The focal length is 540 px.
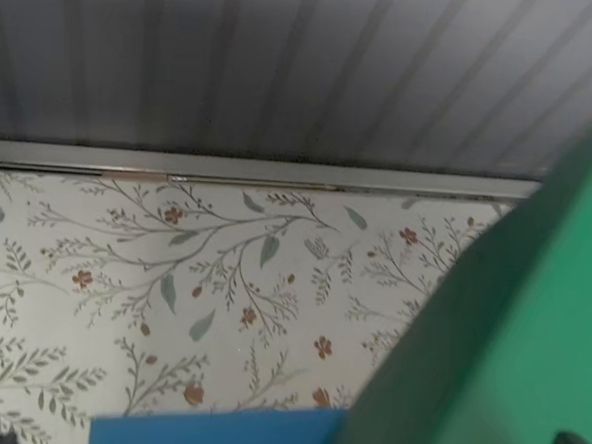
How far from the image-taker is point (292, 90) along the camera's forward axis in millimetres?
479

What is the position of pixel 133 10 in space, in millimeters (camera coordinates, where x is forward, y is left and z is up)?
(377, 120, 146)

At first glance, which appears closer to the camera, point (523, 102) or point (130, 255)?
point (130, 255)

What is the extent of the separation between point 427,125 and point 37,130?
0.381m

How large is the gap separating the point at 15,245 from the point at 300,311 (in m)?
0.249

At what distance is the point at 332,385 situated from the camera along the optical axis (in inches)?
18.77

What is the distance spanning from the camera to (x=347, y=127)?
53.9 cm

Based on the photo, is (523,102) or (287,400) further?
(523,102)

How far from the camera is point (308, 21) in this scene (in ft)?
1.334

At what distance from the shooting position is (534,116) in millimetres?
556

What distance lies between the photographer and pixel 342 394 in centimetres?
47.6

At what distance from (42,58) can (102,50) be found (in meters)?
0.049

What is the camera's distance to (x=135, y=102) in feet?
1.545

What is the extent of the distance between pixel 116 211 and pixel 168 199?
1.87 inches

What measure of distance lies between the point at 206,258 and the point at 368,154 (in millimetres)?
212

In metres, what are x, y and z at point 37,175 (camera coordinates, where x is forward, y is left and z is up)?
(0.471, 0.232, 0.039)

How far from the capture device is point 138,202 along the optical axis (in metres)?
0.489

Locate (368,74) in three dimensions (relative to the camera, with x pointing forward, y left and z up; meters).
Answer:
(0.471, -0.064, 0.124)

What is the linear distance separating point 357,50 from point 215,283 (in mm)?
225

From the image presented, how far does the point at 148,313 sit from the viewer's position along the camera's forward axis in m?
0.455
